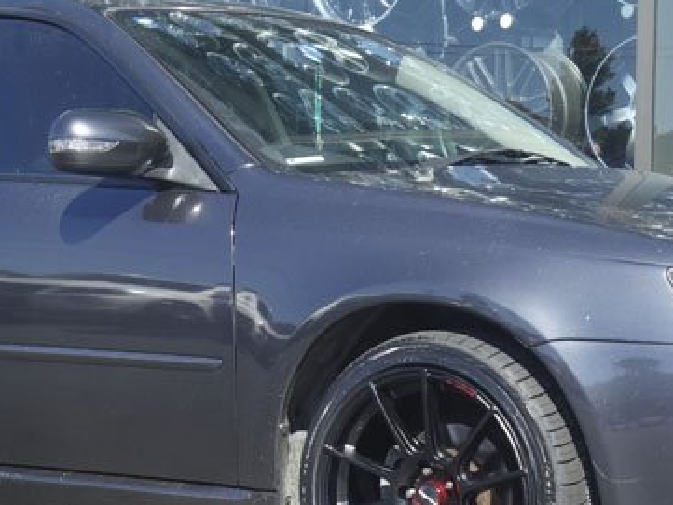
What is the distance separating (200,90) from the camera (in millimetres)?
5207

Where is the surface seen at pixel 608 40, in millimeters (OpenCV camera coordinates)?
(1214, -947, 9353)

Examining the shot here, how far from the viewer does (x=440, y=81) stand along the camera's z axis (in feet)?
19.9

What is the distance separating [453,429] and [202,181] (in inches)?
34.8

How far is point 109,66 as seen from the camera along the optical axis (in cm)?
532

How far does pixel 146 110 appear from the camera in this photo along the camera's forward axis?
5200 mm

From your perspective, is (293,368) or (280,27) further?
(280,27)

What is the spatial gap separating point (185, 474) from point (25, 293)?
0.63 metres

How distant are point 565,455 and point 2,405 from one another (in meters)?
1.58

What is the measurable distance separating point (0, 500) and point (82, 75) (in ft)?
3.65

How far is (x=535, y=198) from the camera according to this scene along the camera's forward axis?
4.79 metres

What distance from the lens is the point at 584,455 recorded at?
4457 millimetres

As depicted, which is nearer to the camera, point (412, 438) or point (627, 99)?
point (412, 438)

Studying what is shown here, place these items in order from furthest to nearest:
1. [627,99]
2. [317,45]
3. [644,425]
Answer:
[627,99] → [317,45] → [644,425]

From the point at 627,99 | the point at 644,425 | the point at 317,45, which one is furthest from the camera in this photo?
the point at 627,99

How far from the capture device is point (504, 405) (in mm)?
4475

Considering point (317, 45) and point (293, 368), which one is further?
point (317, 45)

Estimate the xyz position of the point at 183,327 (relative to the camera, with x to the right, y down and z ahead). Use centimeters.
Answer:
(-36, 18, 493)

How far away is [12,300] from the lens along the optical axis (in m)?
5.20

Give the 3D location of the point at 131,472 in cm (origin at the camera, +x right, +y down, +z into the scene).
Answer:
(-50, 54, 508)

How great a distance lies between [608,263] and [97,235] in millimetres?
1341

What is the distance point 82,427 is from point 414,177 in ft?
3.37

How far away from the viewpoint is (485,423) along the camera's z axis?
14.9 ft
